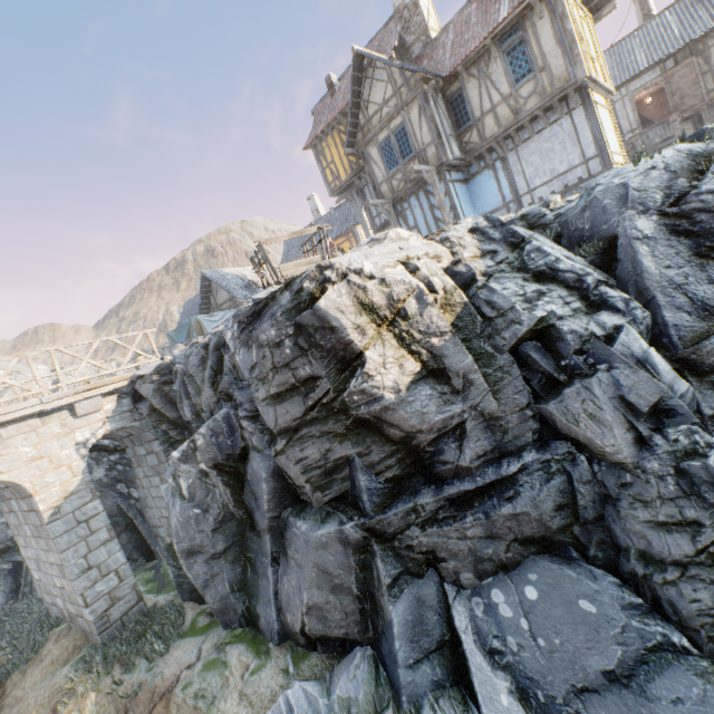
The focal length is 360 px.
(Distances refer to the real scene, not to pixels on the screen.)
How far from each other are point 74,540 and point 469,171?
18515 millimetres

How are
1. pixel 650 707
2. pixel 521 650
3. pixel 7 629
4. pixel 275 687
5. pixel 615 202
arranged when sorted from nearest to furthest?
1. pixel 650 707
2. pixel 521 650
3. pixel 275 687
4. pixel 615 202
5. pixel 7 629

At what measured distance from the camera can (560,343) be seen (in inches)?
235

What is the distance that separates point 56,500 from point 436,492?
361 inches

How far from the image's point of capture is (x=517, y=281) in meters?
6.55

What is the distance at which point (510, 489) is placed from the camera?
596cm

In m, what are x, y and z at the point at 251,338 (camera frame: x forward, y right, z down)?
(7.09, -2.09, -0.37)

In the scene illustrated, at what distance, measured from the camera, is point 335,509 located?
6.85 meters

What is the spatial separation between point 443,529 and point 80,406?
9522mm

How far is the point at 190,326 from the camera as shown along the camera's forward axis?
2117 cm

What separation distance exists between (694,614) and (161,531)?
45.9 feet

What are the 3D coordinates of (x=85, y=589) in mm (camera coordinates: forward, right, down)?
(8734, -6646, 5691)

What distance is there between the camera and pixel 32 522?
9195 millimetres

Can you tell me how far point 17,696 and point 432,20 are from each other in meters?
27.8

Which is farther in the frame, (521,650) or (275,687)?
(275,687)

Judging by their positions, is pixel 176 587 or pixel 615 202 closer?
pixel 615 202

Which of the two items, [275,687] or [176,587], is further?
[176,587]

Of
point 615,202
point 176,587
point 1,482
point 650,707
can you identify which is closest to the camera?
point 650,707

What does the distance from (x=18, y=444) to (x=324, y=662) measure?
8.46 m

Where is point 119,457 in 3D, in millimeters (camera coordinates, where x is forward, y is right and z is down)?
(12328, -8187, 3487)

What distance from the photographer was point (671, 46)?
16.9 metres

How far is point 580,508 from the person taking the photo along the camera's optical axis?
5.73 meters

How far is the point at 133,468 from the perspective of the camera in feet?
40.4
